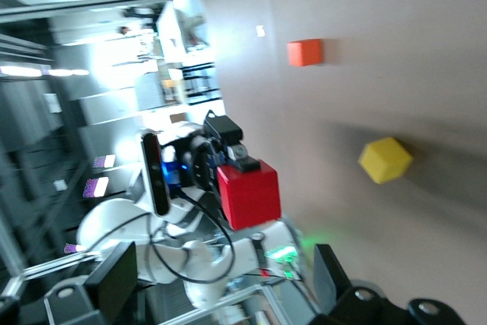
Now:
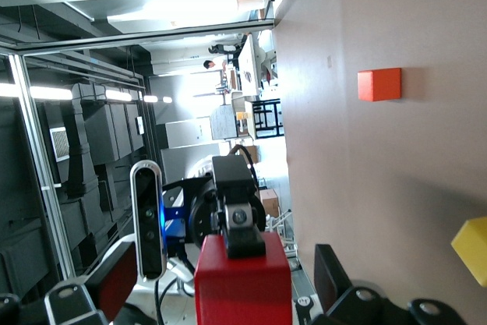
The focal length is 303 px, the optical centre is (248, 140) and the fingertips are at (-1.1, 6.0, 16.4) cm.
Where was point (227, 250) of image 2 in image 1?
[240, 168]
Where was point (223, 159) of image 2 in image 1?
[215, 117]
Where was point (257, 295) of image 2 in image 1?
[260, 189]
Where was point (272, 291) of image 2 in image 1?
[267, 185]
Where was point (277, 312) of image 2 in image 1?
[272, 196]
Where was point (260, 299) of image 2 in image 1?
[262, 191]
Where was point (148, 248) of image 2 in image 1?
[158, 192]
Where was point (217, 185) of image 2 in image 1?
[220, 135]
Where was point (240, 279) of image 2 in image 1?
[251, 181]
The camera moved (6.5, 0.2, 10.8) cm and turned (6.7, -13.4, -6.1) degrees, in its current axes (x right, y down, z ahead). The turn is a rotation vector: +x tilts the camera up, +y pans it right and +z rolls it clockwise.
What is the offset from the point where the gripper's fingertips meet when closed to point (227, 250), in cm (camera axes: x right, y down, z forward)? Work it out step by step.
Same point in image 1: (240, 168)
Lens distortion: small
Without the rotation = (240, 168) rotated by (-6.7, 13.4, 6.1) degrees = (307, 208)
Parallax in x = 307 - 227 = 80 px
Pixels from centre = 307 - 248 = 59 px
Depth = (focal length × move right - pixels from centre × move ahead) / parallax = (303 × 6.5 - 59 × 10.8) / 80 = (1969.5 - 637.2) / 80 = 1332.3 / 80 = 16.7 cm
Right of the camera = (x - centre x) × depth / focal length = (227 - 248) × 16.7 / 303 = -1.2 cm
Down from the camera = (y - centre y) × depth / focal length = (250 - 140) × 16.7 / 303 = 6.1 cm
Offset = (right, down, depth) - fingertips = (-1.2, 6.1, 16.7) - (-1.1, 6.0, 16.4) = (-0.1, 0.1, 0.3) cm
Between the fingers? yes
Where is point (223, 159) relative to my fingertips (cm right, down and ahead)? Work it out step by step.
Same point in image 1: (215, 117)
Lens distortion: small
Without the rotation = (215, 117) rotated by (-6.7, 13.4, 6.1) degrees = (287, 153)
Parallax in x = 287 - 223 = 64 px
Pixels from centre = 287 - 248 = 39 px
Depth = (focal length × move right - pixels from centre × move ahead) / parallax = (303 × 6.5 - 39 × 10.8) / 64 = (1969.5 - 421.2) / 64 = 1548.3 / 64 = 24.2 cm
Right of the camera = (x - centre x) × depth / focal length = (223 - 248) × 24.2 / 303 = -2.0 cm
Down from the camera = (y - centre y) × depth / focal length = (159 - 140) × 24.2 / 303 = 1.5 cm
Offset = (right, down, depth) - fingertips = (-2.0, 1.5, 24.2) - (-1.1, 6.0, 16.4) = (-0.9, -4.5, 7.8) cm
Between the fingers? no
